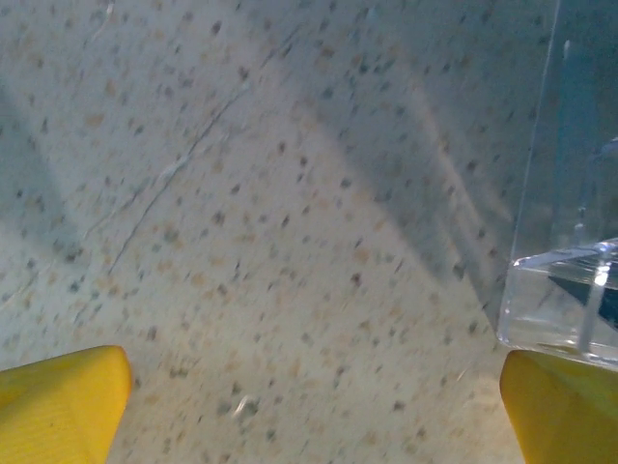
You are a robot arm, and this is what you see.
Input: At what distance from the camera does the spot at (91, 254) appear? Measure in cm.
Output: 10.5
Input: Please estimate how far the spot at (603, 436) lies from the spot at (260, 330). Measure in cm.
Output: 7.5
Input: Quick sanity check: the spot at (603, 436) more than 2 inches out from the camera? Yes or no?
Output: yes
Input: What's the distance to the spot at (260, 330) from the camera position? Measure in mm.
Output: 103
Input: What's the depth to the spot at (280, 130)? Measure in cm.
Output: 10.4
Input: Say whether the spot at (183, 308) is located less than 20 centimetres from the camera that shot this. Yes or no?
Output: yes
